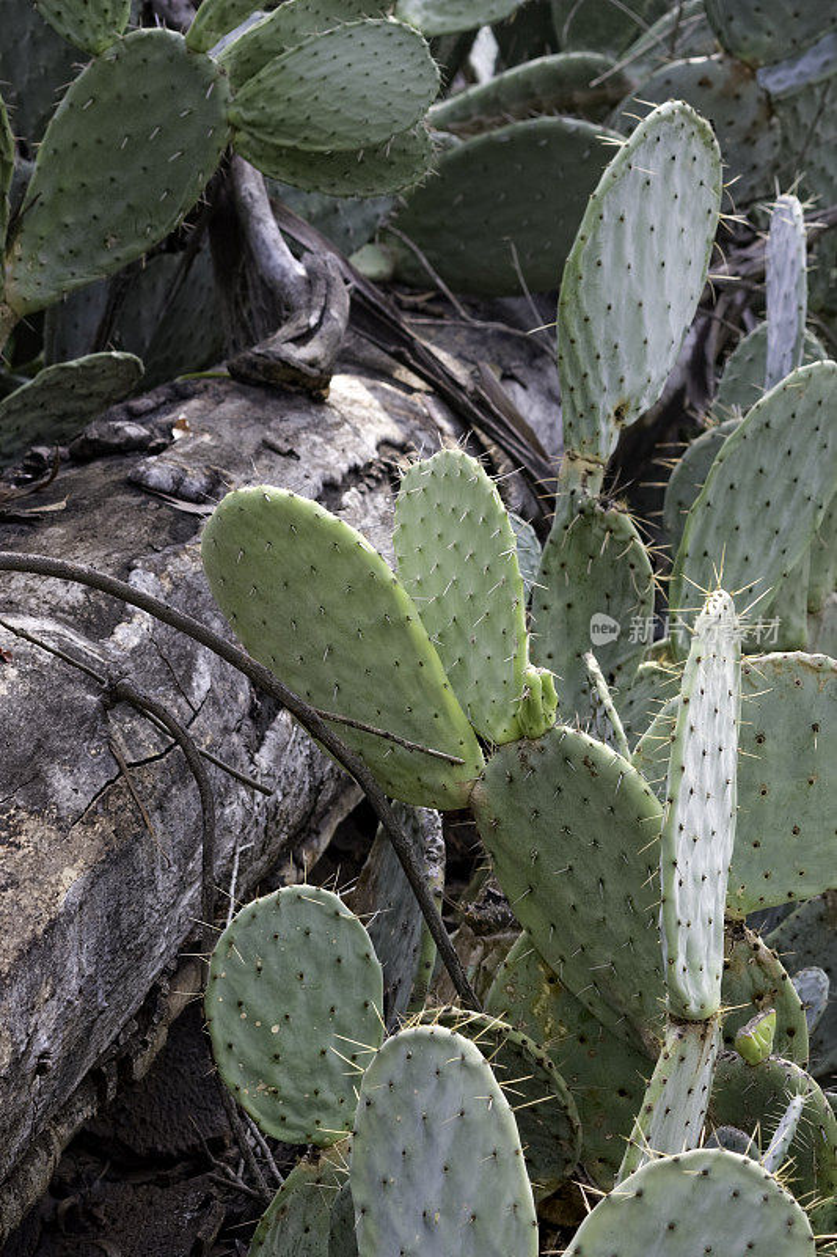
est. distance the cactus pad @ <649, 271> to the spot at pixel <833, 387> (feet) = 0.5
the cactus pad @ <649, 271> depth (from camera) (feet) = 4.7
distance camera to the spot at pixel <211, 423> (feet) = 5.1
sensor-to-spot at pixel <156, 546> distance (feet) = 4.4
